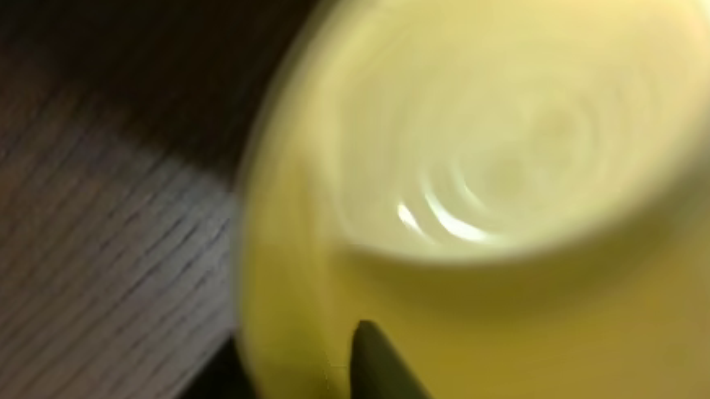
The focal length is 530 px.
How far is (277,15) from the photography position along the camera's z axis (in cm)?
9.6

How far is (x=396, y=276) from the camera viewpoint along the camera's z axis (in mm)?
117

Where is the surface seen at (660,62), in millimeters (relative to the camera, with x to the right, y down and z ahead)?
(59, -27, 106)

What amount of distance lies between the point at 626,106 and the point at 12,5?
0.388ft

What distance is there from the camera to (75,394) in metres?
0.13

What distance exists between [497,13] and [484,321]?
0.215 feet

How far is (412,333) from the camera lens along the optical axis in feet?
0.38

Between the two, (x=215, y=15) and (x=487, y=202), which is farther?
(x=487, y=202)

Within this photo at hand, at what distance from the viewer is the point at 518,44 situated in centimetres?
10.1

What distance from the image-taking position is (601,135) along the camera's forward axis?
4.39 inches

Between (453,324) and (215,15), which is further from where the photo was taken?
(453,324)

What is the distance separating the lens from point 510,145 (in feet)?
0.36

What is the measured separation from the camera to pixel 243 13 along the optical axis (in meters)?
0.10

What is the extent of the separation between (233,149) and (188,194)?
1.4 centimetres

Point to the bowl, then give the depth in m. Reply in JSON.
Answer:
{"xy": [521, 92], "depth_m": 0.105}

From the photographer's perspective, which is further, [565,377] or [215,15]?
[565,377]

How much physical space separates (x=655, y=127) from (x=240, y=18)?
86mm

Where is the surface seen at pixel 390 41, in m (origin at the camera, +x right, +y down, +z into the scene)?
(0.006, -0.029, 0.097)
